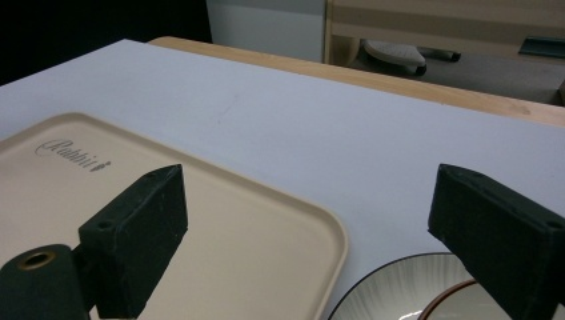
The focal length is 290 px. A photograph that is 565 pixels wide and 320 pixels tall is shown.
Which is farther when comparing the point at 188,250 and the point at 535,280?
the point at 188,250

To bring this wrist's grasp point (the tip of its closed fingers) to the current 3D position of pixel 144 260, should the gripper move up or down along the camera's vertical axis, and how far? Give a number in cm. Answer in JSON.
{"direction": "down", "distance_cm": 1.7}

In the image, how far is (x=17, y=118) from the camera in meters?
0.370

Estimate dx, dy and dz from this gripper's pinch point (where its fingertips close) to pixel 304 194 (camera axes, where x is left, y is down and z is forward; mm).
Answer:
(-11, 23, 140)

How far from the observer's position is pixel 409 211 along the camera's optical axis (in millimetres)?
233

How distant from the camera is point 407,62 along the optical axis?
162.7 centimetres

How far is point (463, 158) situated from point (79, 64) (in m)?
0.600

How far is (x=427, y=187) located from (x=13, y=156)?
0.417 m

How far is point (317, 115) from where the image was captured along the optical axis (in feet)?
1.141

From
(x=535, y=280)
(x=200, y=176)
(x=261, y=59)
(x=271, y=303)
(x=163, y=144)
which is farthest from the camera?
(x=261, y=59)

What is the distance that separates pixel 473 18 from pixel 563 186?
1107 millimetres

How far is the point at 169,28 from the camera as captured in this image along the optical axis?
1.105m

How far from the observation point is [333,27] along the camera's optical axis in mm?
1349

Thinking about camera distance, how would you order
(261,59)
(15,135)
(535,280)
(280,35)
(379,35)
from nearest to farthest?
(535,280), (15,135), (261,59), (379,35), (280,35)

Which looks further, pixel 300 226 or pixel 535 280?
pixel 300 226

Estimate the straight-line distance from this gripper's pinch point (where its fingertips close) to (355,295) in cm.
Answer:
8.9

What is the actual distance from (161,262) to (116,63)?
53.3 cm

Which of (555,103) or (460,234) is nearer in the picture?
(460,234)

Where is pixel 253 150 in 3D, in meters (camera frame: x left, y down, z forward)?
(0.029, -0.010, 0.302)

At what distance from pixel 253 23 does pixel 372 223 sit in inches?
57.05

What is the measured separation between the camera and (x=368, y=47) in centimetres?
173.6

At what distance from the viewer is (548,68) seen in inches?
63.55

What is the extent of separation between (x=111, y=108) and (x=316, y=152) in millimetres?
280

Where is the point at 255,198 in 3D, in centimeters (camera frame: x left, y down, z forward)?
(2.3, 3.3, 24.8)

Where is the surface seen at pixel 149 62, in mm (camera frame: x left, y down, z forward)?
(229, -169, 499)

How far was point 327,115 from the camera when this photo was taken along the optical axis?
347 millimetres

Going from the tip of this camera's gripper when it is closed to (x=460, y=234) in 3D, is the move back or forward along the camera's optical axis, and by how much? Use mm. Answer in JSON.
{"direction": "back", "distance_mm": 29}
